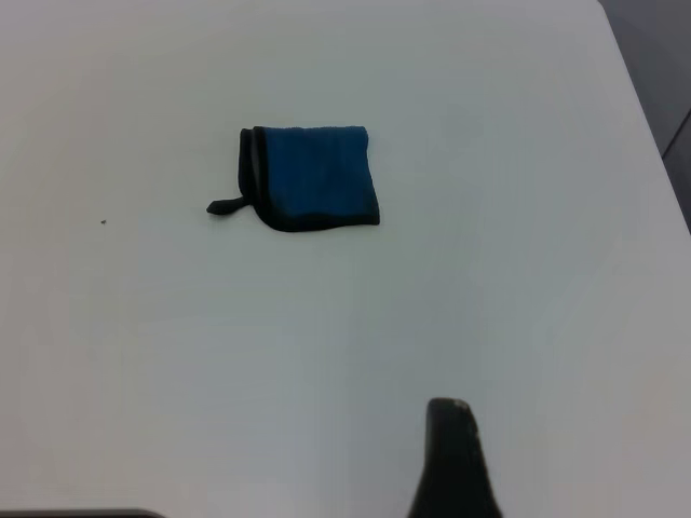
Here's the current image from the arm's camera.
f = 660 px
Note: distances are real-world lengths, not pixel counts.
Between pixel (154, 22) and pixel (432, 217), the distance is 37.4 cm.
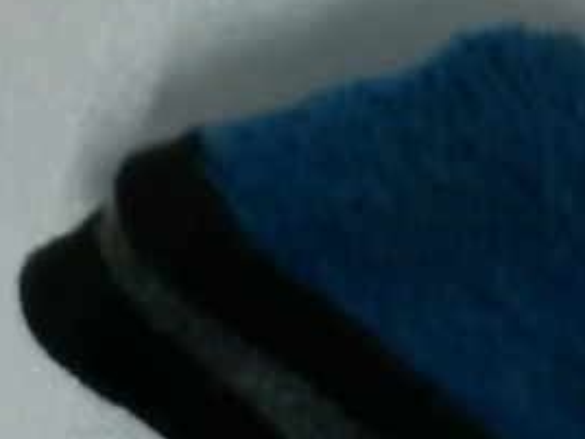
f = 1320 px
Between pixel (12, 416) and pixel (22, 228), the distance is 2.0 cm.
